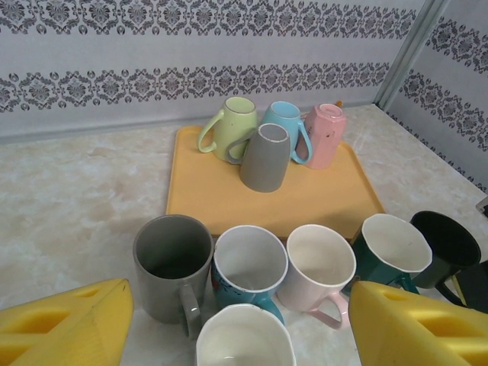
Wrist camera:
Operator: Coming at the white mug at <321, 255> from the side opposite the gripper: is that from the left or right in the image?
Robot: Right.
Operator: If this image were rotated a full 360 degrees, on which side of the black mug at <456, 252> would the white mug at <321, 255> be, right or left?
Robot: Left.
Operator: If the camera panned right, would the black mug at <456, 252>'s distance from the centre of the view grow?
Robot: No.
